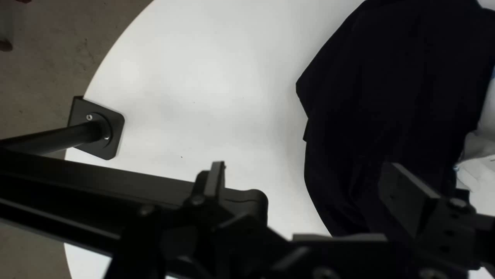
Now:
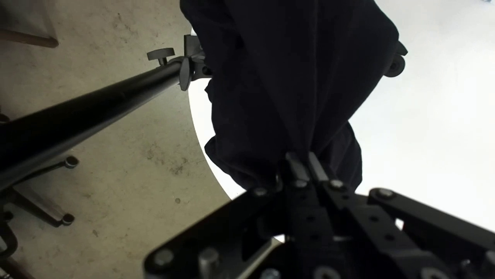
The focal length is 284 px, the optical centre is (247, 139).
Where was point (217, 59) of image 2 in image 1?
moved
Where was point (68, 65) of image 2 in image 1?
[14, 73]
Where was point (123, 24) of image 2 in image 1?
[87, 51]
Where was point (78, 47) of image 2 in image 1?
[32, 59]
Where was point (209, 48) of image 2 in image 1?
moved
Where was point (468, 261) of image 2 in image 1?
on the gripper
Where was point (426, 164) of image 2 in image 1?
out of view
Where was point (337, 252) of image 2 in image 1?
on the gripper
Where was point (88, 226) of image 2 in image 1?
out of view
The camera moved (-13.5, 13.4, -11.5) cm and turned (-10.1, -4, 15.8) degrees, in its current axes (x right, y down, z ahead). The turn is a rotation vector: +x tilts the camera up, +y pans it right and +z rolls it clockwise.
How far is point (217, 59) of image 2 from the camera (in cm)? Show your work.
Same point in image 1: it moved, so can't triangulate
Depth by eye ≈ 21.1 cm
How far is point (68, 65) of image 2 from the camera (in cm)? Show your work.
Same point in image 1: (14, 73)
Lens distortion: small
Without the rotation = (14, 73) rotated by (10.1, 4, -15.8) degrees = (22, 87)
Disparity in x = 22 - 68 = -46 px
Pixels from centre = 22 - 247 = -225 px
Depth = (focal length * move right - pixels from centre * move ahead) / disparity = (284 * (-13.5) - (-225) * (-11.5)) / (-46) = (-3834 - 2587.5) / (-46) = -6421.5 / (-46) = 139.6 cm
